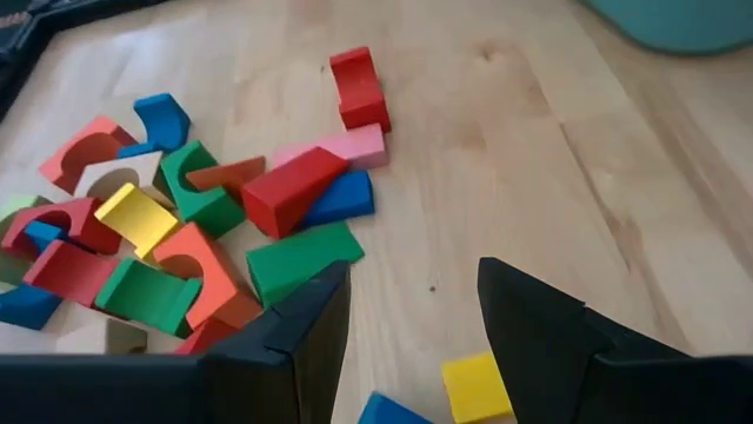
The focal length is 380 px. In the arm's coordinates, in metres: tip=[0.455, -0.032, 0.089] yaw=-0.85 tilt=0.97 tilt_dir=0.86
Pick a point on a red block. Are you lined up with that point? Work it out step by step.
Red block: pixel (280, 194)
Spot straight below the gripper: (438, 361)
Gap right in the image: about -0.077 m
Gap up in the image: about 0.084 m
Image right, in the arm's axes = (cos(yaw), sin(yaw)) = (cos(-0.85), sin(-0.85)) = (0.660, -0.751)
Image up, in the arm's axes = (-sin(yaw), cos(yaw)) = (0.751, 0.660)
Move = gap right * image right + gap up * image up = -0.077 * (0.660, -0.751) + 0.084 * (0.751, 0.660) = (0.012, 0.113) m
Goal = tip + move = (0.455, -0.032) + (0.012, 0.113) = (0.467, 0.081) m
Length of the move = sqrt(0.012^2 + 0.113^2) = 0.114 m
Lined up (within 0.02 m)? 0.114 >= 0.02, so no
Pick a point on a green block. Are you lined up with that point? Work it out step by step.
Green block: pixel (286, 263)
Spot straight below the gripper: (438, 361)
Gap right in the image: about -0.076 m
Gap up in the image: about 0.050 m
Image right, in the arm's axes = (cos(yaw), sin(yaw)) = (cos(-0.85), sin(-0.85)) = (0.660, -0.751)
Image up, in the arm's axes = (-sin(yaw), cos(yaw)) = (0.751, 0.660)
Move = gap right * image right + gap up * image up = -0.076 * (0.660, -0.751) + 0.050 * (0.751, 0.660) = (-0.013, 0.090) m
Goal = tip + move = (0.455, -0.032) + (-0.013, 0.090) = (0.442, 0.058) m
Length of the move = sqrt((-0.013)^2 + 0.090^2) = 0.091 m
Lined up (within 0.02 m)? 0.091 >= 0.02, so no
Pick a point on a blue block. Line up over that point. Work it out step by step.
Blue block: pixel (346, 201)
Spot straight below the gripper: (438, 361)
Gap right in the image: about -0.045 m
Gap up in the image: about 0.089 m
Image right, in the arm's axes = (cos(yaw), sin(yaw)) = (cos(-0.85), sin(-0.85)) = (0.660, -0.751)
Image up, in the arm's axes = (-sin(yaw), cos(yaw)) = (0.751, 0.660)
Move = gap right * image right + gap up * image up = -0.045 * (0.660, -0.751) + 0.089 * (0.751, 0.660) = (0.037, 0.093) m
Goal = tip + move = (0.455, -0.032) + (0.037, 0.093) = (0.492, 0.061) m
Length of the move = sqrt(0.037^2 + 0.093^2) = 0.100 m
Lined up already (within 0.02 m)? 0.100 >= 0.02, so no
